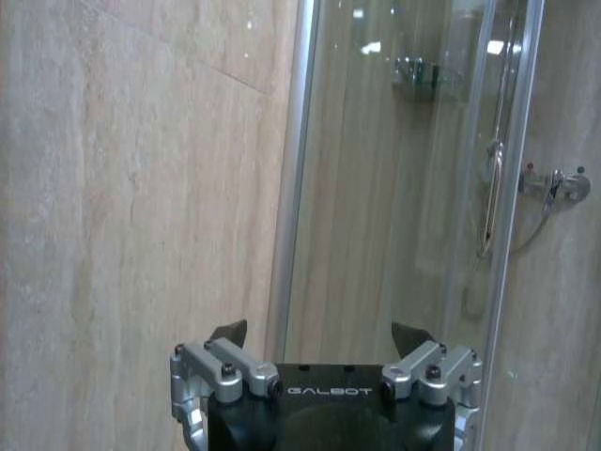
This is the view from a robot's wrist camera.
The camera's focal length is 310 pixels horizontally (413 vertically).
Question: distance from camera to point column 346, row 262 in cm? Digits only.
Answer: 65.5

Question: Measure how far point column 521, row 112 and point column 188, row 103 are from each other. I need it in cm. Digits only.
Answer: 56.4

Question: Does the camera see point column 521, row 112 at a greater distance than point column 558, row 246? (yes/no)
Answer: no

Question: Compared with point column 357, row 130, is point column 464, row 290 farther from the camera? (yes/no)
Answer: no

